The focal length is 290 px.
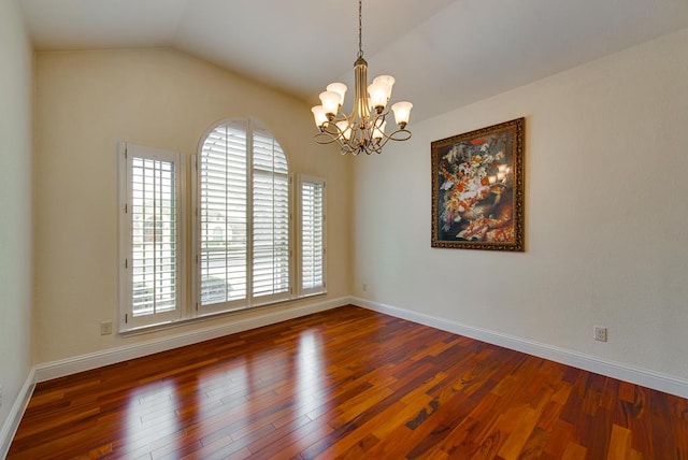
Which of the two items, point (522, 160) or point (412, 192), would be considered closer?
point (522, 160)

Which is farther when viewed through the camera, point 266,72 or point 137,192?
point 266,72

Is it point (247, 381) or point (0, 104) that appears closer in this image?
point (0, 104)

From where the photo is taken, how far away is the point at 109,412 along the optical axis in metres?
2.06

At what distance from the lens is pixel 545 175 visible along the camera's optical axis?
2904 millimetres

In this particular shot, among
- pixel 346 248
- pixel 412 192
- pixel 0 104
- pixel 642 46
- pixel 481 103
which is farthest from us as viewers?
pixel 346 248

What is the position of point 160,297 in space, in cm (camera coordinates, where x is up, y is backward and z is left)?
(-70, -301, 191)

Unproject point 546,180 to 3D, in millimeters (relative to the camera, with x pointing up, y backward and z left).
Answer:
(501, -2898, -2031)

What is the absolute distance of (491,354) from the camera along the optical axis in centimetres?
301

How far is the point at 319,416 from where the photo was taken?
6.56 ft

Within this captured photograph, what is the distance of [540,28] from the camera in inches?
96.7

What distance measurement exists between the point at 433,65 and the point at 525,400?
3220mm

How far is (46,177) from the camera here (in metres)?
2.48

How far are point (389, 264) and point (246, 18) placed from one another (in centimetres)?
340

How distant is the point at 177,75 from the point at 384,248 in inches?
133

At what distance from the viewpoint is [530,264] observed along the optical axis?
3004 mm

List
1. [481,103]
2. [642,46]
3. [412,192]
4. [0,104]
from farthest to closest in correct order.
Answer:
[412,192]
[481,103]
[642,46]
[0,104]

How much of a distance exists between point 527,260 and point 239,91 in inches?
153

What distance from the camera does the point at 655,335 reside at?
235cm

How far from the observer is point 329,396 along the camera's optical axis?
7.36 feet

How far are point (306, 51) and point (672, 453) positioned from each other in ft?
14.0

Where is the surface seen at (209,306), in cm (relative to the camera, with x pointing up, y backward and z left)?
(-89, -334, 156)

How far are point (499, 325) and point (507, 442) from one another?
166 centimetres
